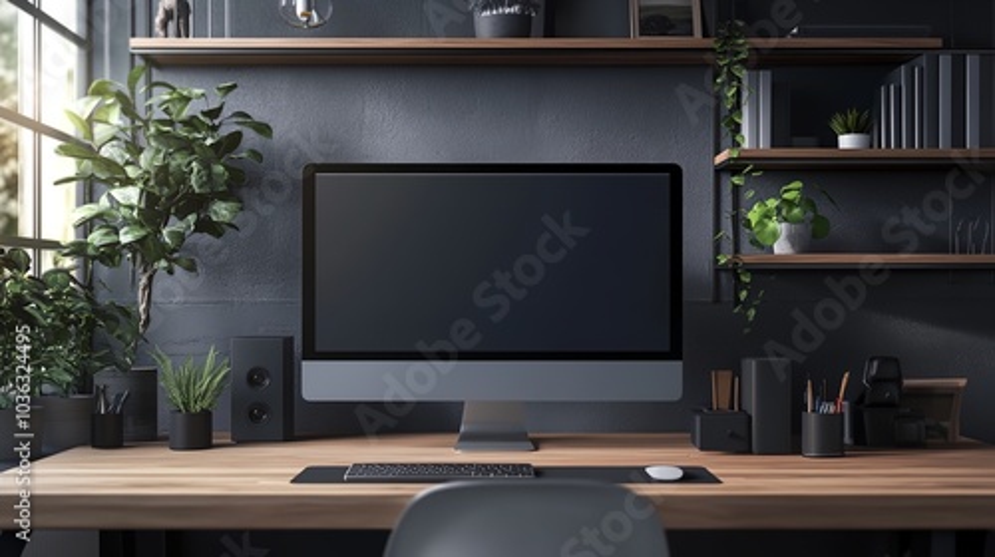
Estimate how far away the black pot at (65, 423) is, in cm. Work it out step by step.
Edge pixels: (57, 395), (57, 452)
Physical span ≈ 12.8 cm
Span in the image = 452 - 395 = 57 px
Focal length ≈ 1100 px
Distance from the camera = focal length × physical span / span in the image = 1100 × 12.8 / 57 = 247.0 cm
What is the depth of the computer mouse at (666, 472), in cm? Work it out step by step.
Edge pixels: (645, 473), (683, 473)
Physical span ≈ 7.2 cm
Span in the image = 683 - 645 = 38 px
Distance from the camera = focal length × physical span / span in the image = 1100 × 7.2 / 38 = 208.4 cm
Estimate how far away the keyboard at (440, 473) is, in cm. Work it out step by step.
Edge pixels: (345, 472), (536, 472)
Physical span ≈ 36.3 cm
Span in the image = 536 - 345 = 191 px
Distance from the camera = focal length × physical span / span in the image = 1100 × 36.3 / 191 = 209.1 cm
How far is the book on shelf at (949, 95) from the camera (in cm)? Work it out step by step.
Edge pixels: (950, 52), (950, 148)
Physical span ≈ 22.6 cm
Span in the image = 148 - 52 = 96 px
Distance from the camera = focal length × physical span / span in the image = 1100 × 22.6 / 96 = 259.0 cm
